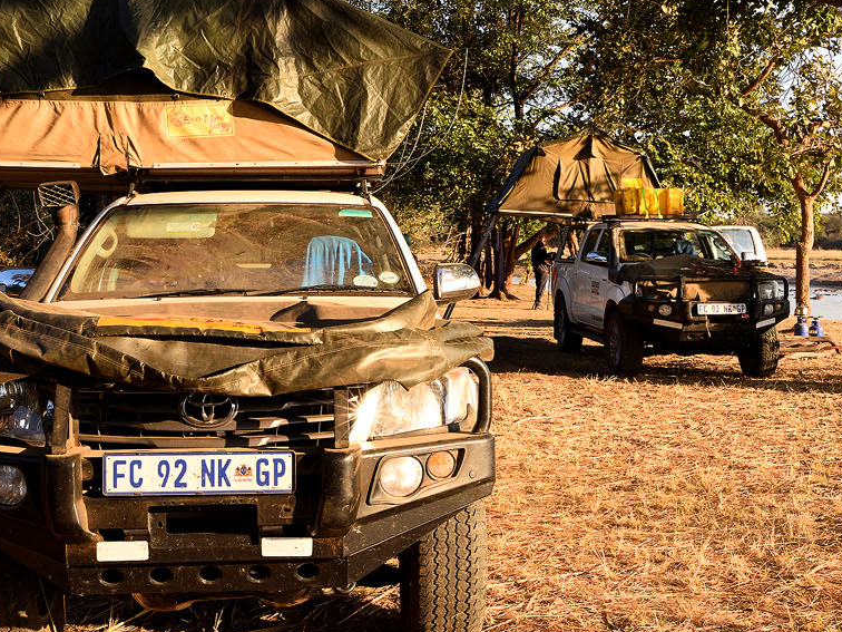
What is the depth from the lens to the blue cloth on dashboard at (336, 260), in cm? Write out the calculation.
Edge pixels: (304, 262), (372, 263)
True size across the line of sight ≈ 30.0 cm
Size in pixels = √((372 - 304)² + (263 - 262)²) = 68 px
Focal length ≈ 1110 px
Distance = focal length · true size / size in pixels = 1110 · 30.0 / 68 = 489.7 cm
